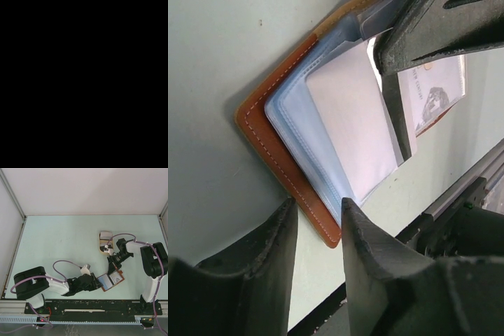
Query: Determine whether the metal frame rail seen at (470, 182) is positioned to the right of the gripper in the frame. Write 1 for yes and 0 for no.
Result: 1
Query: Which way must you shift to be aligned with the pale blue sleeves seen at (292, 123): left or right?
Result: left
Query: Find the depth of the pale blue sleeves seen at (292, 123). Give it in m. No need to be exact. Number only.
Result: 0.13
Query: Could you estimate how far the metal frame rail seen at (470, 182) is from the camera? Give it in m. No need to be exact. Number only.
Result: 0.40
